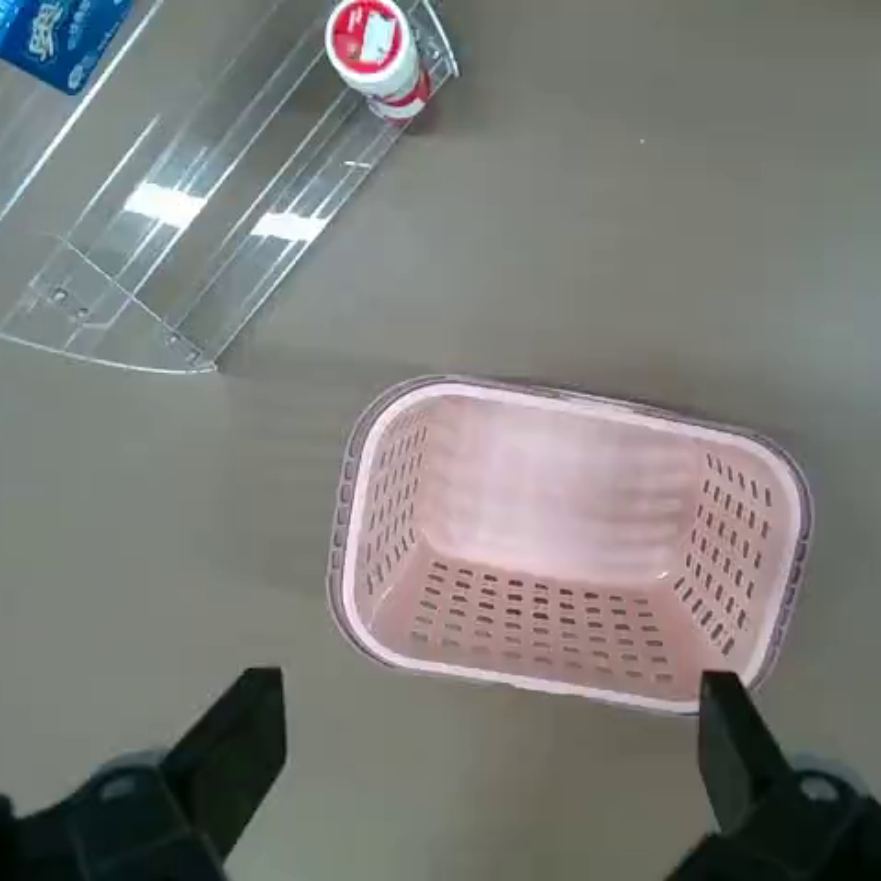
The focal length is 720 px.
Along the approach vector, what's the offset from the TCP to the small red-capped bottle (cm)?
32.4 centimetres
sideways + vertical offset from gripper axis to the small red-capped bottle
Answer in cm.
9.7 centimetres left and 26.7 centimetres up
